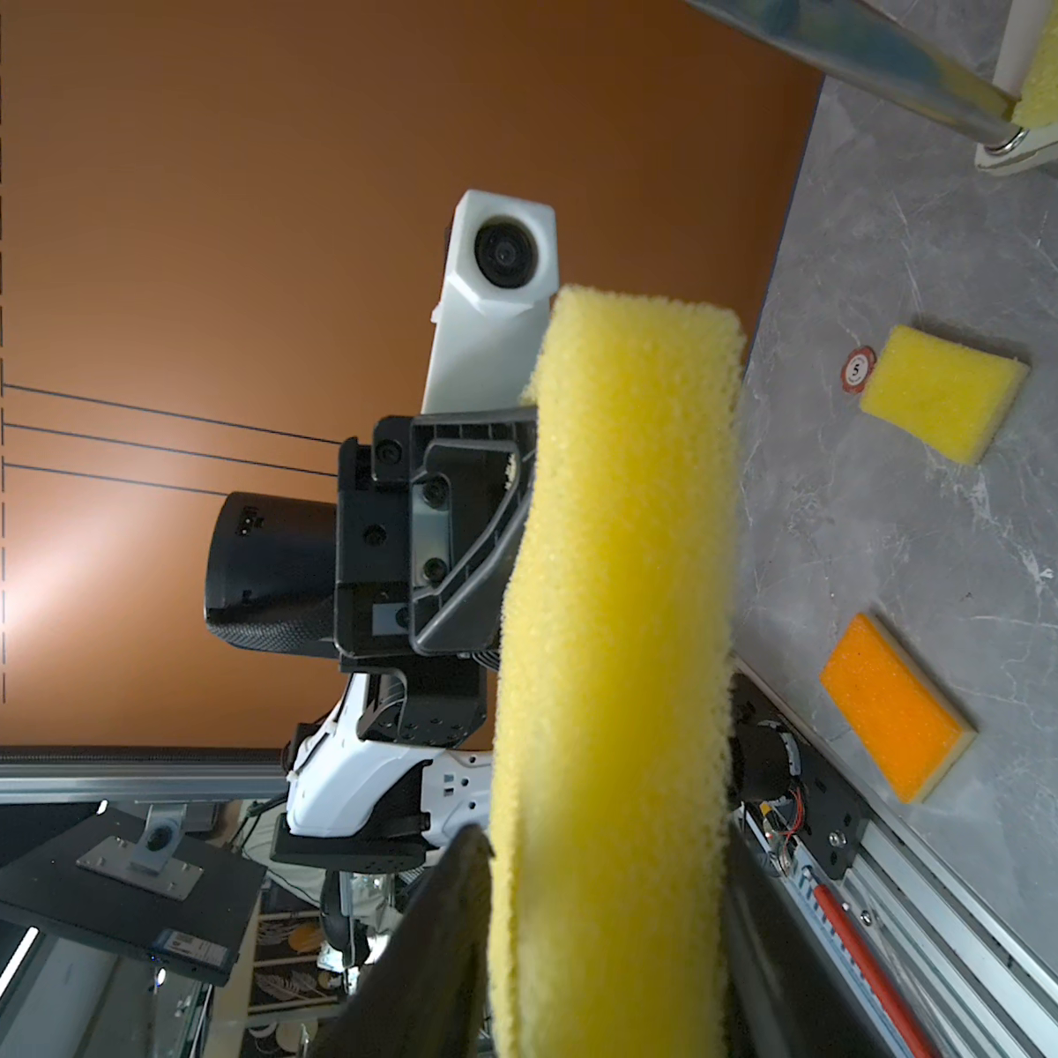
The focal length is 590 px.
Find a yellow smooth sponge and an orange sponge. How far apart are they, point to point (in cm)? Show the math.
Yellow smooth sponge: pixel (941, 387), depth ≈ 43.8 cm
Orange sponge: pixel (911, 729), depth ≈ 42.3 cm
Difference across the image ≈ 23.3 cm
Depth difference = 43.8 - 42.3 = 1.5 cm
Straight-line distance = sqrt(difference across the image^2 + depth difference^2) = sqrt(23.3^2 + 1.5^2) = 23.3 cm
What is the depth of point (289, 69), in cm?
55.9
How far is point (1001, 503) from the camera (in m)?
0.404
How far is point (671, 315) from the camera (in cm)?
8.6
